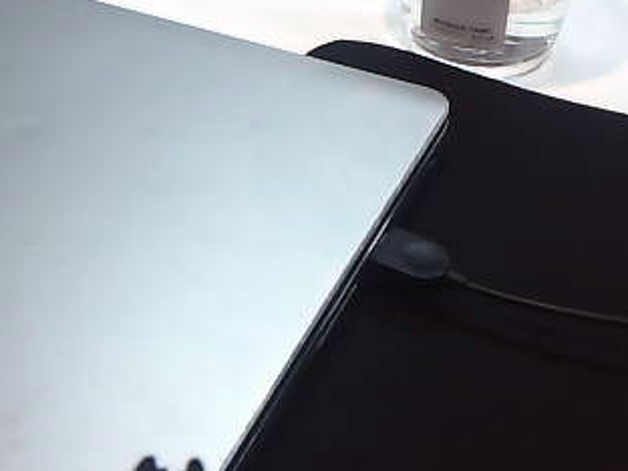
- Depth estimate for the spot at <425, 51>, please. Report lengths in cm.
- Approx. 35.0 centimeters.
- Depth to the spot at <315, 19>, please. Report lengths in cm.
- Approx. 37.8 centimeters.
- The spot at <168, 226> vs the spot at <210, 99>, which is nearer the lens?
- The spot at <168, 226>.
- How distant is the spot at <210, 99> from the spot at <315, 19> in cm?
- Approx. 10.1 centimeters.
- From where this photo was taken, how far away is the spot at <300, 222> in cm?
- Approx. 25.6 centimeters.
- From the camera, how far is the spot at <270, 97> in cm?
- Approx. 29.7 centimeters.
